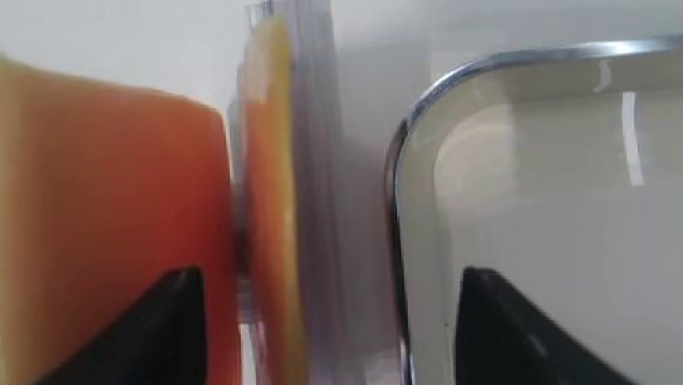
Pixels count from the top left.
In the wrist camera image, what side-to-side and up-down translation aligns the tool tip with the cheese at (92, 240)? 39 mm to the left, 15 mm up.
